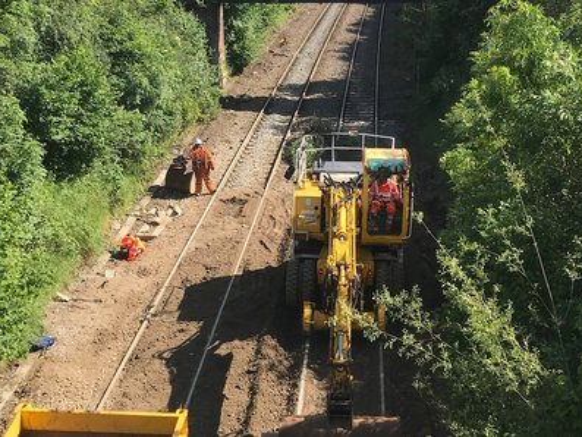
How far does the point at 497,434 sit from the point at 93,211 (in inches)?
544

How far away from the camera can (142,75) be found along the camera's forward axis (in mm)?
24350

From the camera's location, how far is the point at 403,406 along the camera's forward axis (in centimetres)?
1431

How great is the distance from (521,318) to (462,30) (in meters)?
19.7

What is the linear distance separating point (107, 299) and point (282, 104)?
15881mm

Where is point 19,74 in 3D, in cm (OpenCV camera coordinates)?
(-606, -323, 1914)

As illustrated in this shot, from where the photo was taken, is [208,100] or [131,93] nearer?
[131,93]

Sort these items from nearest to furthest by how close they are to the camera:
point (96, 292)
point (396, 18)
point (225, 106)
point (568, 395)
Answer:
point (568, 395), point (96, 292), point (225, 106), point (396, 18)

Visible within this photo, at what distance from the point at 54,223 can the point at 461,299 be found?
450 inches

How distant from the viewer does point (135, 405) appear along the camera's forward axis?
14.7 m

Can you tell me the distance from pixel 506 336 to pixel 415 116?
2191 cm

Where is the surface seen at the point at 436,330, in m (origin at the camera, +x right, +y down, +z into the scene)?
(2.63, 2.03, 15.19)

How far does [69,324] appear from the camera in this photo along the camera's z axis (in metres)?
17.0

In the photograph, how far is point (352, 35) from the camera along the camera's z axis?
45246 millimetres

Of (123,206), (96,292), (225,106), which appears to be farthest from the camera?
(225,106)

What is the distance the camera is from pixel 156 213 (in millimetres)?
22320

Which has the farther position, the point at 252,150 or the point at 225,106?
the point at 225,106

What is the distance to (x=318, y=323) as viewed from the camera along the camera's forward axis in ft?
50.7

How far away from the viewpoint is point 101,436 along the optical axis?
11.2 metres

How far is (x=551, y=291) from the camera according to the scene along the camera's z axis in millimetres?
10206

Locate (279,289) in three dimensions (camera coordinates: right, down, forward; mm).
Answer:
(-252, 1537, 18260)

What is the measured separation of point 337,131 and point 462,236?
17509mm

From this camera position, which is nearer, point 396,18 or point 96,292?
point 96,292
